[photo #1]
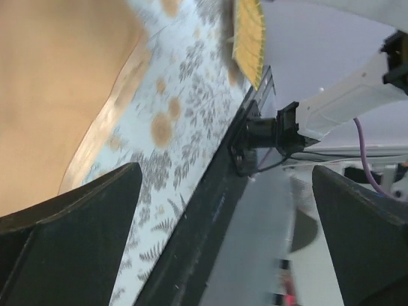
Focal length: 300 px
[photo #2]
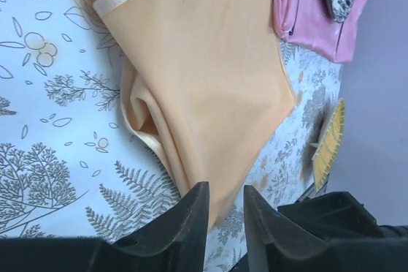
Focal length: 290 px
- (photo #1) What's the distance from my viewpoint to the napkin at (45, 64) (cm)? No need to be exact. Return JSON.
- {"estimate_cm": 22}
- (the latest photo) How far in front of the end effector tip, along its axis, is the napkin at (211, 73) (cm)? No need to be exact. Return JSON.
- {"estimate_cm": 16}
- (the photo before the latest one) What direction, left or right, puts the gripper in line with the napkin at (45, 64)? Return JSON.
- {"estimate": "left"}
